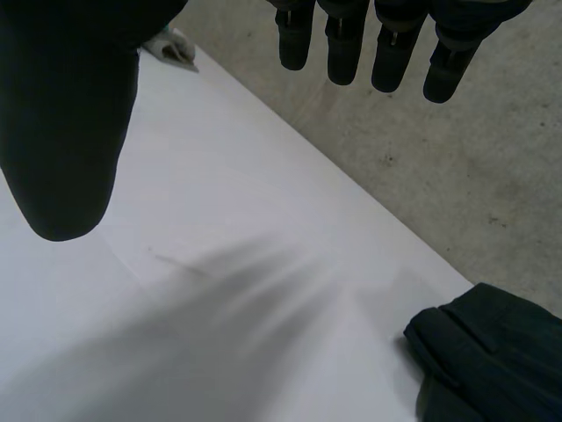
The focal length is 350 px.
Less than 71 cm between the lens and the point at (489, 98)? yes
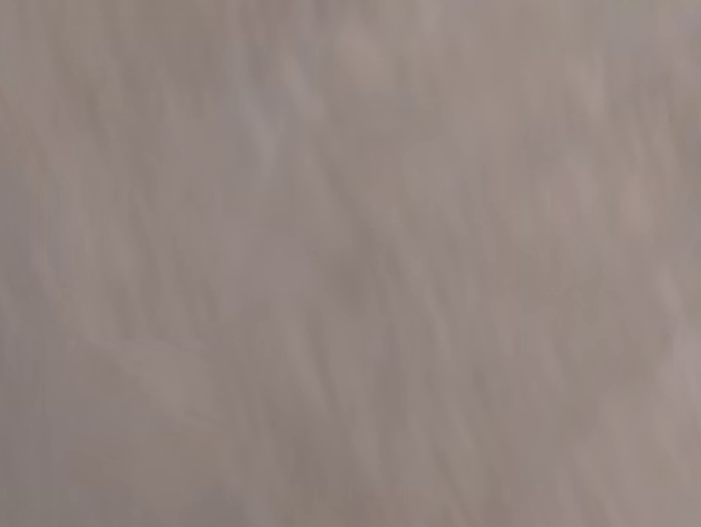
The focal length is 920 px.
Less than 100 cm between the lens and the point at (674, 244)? yes
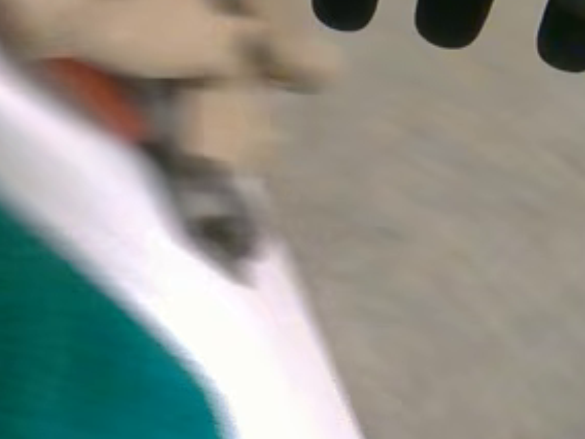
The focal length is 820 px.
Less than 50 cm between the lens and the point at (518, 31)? no
